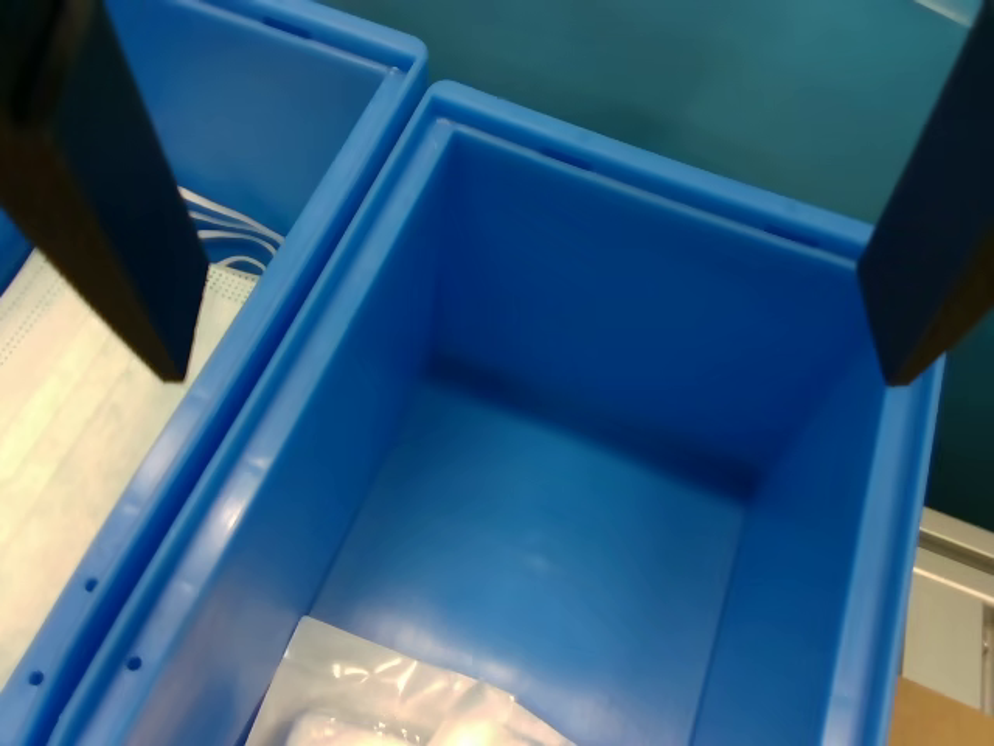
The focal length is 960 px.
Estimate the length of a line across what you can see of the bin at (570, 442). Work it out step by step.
Physical size ≈ 16.0 cm
Edge pixels: (243, 411), (918, 518)
Size in pixels = √((918 - 243)² + (518 - 411)²) = 683 px
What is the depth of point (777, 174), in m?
0.455
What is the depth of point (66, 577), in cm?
30.7
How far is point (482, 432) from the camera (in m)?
0.373
